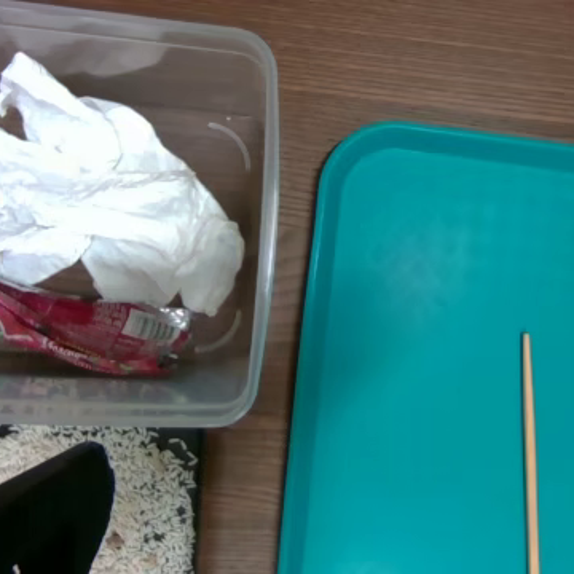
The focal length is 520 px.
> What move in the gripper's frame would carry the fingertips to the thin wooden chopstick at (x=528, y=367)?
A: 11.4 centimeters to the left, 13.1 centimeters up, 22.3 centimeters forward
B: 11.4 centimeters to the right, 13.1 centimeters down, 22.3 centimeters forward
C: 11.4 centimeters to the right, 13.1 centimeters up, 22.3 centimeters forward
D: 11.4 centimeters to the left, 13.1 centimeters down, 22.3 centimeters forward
B
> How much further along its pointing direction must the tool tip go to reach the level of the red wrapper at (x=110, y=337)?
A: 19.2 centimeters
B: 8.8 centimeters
A
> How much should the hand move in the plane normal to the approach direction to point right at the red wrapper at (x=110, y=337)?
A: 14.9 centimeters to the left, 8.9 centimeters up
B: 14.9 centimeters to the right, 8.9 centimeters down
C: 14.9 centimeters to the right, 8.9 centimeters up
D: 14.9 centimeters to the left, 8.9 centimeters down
D
